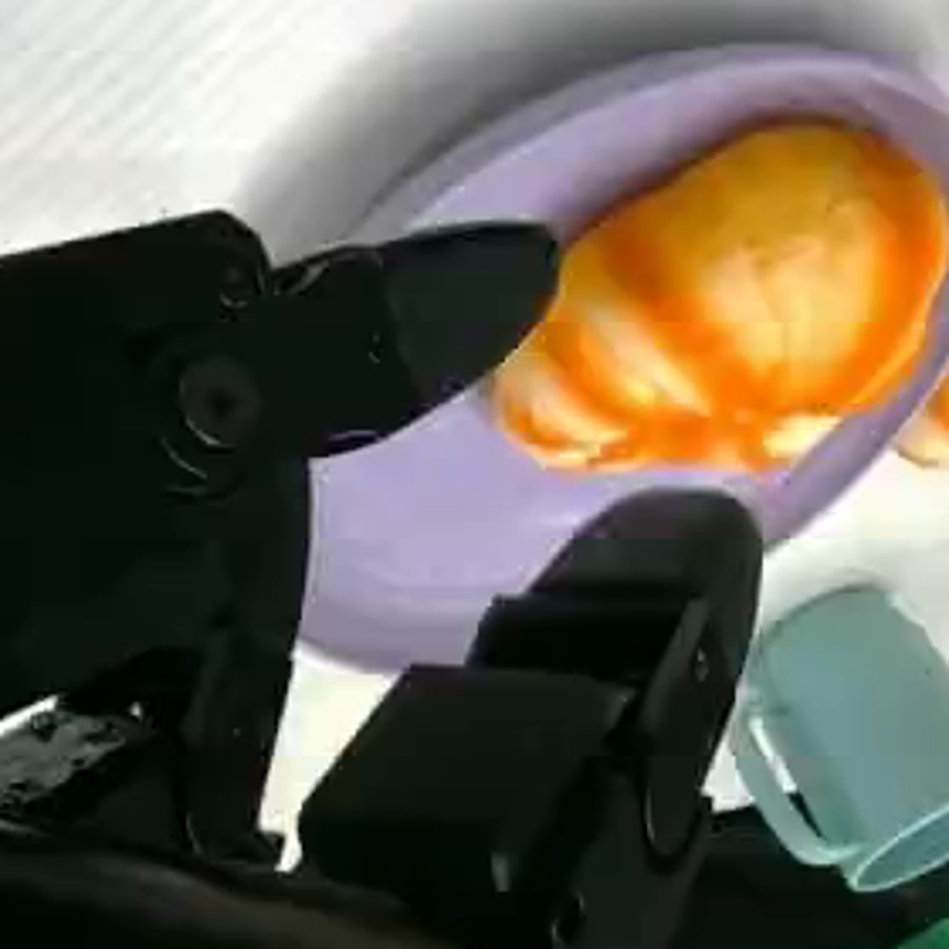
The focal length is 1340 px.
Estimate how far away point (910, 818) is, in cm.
45.3
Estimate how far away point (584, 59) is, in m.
0.25
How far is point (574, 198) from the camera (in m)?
0.27
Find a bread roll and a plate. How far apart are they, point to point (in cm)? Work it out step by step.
Bread roll: pixel (747, 306), depth ≈ 26.9 cm
Plate: pixel (438, 520), depth ≈ 34.5 cm
Offset across the image ≈ 7.6 cm
Depth offset = 34.5 - 26.9 = 7.6 cm
Total distance = sqrt(offset across the image^2 + depth offset^2) = sqrt(7.6^2 + 7.6^2) = 10.7 cm
